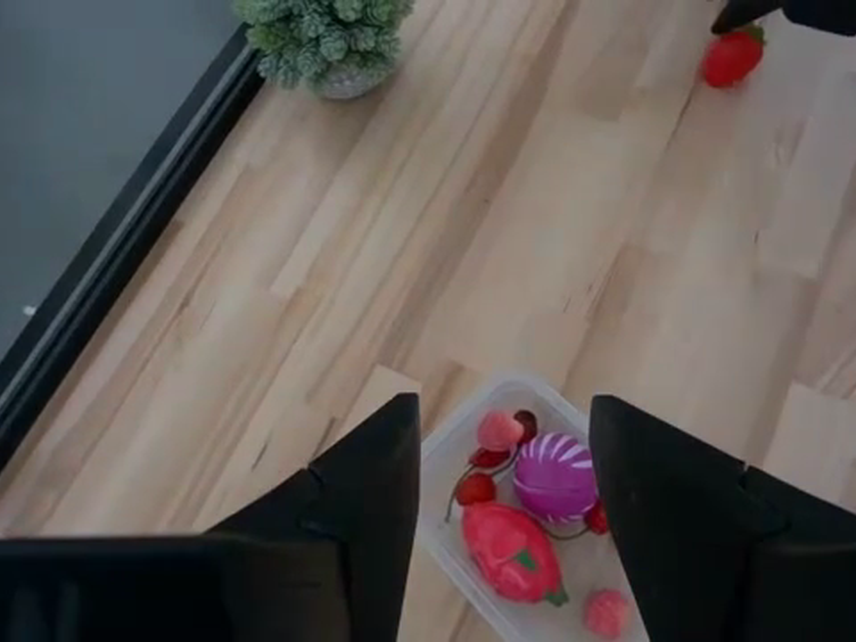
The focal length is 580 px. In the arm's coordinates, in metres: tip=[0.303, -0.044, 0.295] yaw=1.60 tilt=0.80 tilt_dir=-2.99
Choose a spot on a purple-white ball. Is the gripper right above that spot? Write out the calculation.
Purple-white ball: pixel (553, 482)
Going straight down, the gripper lands at: (524, 542)
Error right in the image ≈ 0.019 m
Error up in the image ≈ 0.033 m
Image right, in the arm's axes = (cos(yaw), sin(yaw)) = (cos(1.60), sin(1.60)) = (-0.029, 1.000)
Image up, in the arm's axes = (-sin(yaw), cos(yaw)) = (-1.000, -0.029)
Move = error right * image right + error up * image up = 0.019 * (-0.029, 1.000) + 0.033 * (-1.000, -0.029) = (-0.034, 0.018) m
Target = tip + move = (0.303, -0.044) + (-0.034, 0.018) = (0.269, -0.026) m
Length of the move = sqrt((-0.034)^2 + 0.018^2) = 0.038 m
Lined up (within 0.02 m)? 0.038 >= 0.02, so no
